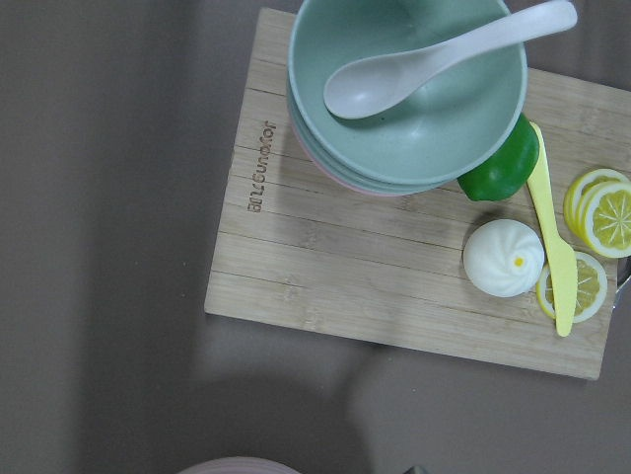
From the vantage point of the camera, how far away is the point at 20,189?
0.354 meters

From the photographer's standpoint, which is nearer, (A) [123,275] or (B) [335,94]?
(B) [335,94]

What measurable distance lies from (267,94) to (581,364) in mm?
338

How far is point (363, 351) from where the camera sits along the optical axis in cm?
37.8

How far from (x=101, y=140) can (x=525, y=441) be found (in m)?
0.431

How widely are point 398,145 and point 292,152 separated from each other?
0.297ft

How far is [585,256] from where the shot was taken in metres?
0.370

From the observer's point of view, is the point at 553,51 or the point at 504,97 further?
the point at 553,51

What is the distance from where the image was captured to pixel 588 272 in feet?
1.217

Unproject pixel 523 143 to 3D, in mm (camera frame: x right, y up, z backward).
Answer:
(143, 64, -317)

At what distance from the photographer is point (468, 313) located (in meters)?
0.369

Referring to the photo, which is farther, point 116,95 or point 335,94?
point 116,95

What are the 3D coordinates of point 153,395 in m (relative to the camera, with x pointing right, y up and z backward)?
(-0.131, -0.129, -0.367)

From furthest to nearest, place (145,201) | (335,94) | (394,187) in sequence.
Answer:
(145,201) → (335,94) → (394,187)

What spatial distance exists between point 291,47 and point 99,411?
313mm

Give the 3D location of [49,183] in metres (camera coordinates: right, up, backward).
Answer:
(-0.208, 0.041, -0.355)

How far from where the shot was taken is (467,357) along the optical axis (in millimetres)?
371

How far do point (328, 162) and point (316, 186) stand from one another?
9.0 centimetres

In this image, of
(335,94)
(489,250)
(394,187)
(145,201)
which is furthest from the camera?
(145,201)

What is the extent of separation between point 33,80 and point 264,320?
0.848ft

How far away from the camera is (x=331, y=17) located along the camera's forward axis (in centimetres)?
26.8

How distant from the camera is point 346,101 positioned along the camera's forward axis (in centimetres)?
28.9

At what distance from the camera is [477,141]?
0.880 feet
